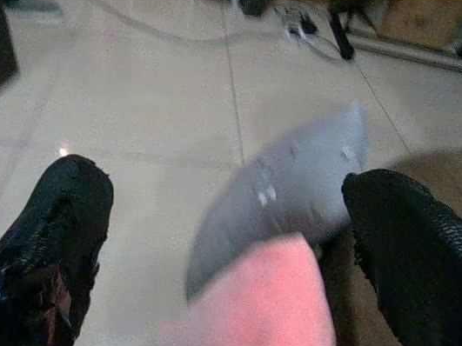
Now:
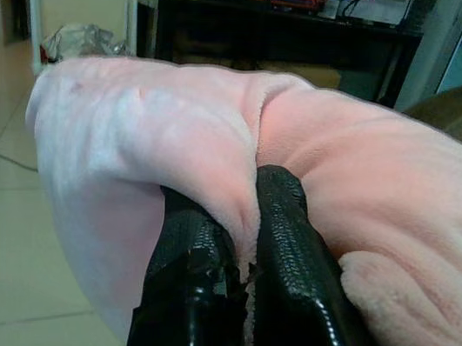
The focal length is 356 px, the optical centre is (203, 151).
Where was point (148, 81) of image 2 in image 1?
out of view
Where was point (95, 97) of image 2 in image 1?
out of view
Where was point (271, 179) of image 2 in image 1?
on the gripper
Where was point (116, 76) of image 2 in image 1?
out of view
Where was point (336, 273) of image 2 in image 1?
on the gripper
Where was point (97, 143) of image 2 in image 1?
out of view
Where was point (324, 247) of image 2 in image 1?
on the gripper
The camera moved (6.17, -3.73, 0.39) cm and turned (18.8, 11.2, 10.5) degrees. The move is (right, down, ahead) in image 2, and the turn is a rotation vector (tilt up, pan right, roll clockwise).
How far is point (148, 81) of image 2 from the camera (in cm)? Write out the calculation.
In image 1: out of view, so can't triangulate
Estimated depth ~ 12.7 cm
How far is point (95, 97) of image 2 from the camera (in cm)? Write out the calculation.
In image 1: out of view, so can't triangulate
Estimated depth ~ 12.8 cm
